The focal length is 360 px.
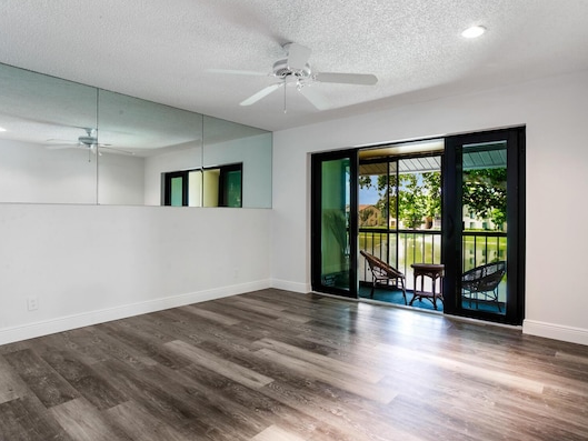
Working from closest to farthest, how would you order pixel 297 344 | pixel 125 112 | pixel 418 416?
1. pixel 418 416
2. pixel 297 344
3. pixel 125 112

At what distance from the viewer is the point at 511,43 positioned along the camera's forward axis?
8.84 feet

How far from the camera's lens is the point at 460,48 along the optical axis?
2803 millimetres

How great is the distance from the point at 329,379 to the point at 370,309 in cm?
205

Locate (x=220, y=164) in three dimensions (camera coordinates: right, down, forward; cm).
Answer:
(-101, -77, 515)

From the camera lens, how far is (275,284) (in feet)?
19.2

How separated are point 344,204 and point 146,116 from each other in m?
2.77

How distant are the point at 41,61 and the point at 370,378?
12.4 ft

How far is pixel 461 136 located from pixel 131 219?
386 cm

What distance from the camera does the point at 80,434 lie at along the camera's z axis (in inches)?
77.8

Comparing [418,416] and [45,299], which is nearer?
[418,416]

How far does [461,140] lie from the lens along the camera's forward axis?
3.93 m

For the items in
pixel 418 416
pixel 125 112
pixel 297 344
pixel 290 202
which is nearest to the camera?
pixel 418 416

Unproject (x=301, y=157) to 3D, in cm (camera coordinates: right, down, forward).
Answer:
(13, -95, 549)

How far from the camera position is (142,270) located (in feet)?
14.4

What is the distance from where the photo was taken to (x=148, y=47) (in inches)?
116

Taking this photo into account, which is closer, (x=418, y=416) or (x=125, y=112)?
(x=418, y=416)

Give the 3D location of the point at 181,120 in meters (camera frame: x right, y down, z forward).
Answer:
(-1.42, -1.27, 4.73)

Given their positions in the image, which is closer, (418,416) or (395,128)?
(418,416)

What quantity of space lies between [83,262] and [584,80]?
513 centimetres

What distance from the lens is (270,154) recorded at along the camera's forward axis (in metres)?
5.89

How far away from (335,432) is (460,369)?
1280mm

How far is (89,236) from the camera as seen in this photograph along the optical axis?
3966 mm
